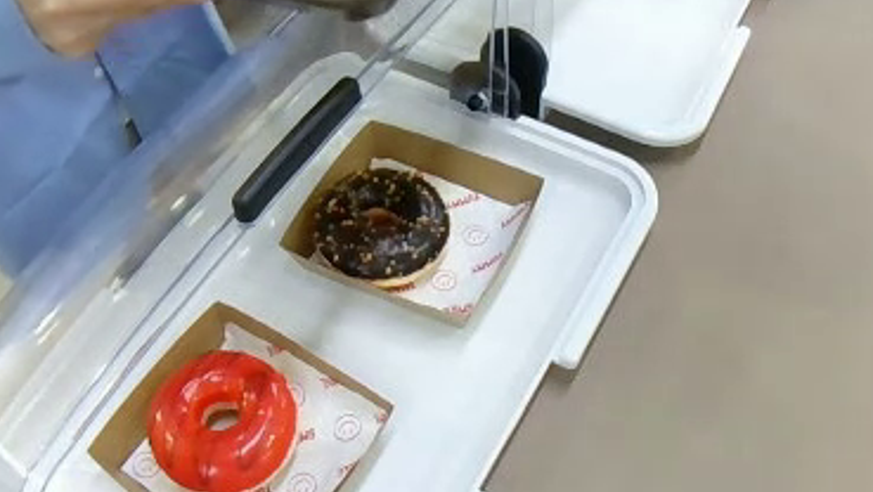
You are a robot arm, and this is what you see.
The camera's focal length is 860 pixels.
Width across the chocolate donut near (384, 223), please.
Close to 0.090 metres.

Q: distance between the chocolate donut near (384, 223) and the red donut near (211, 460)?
roughly 0.199 metres

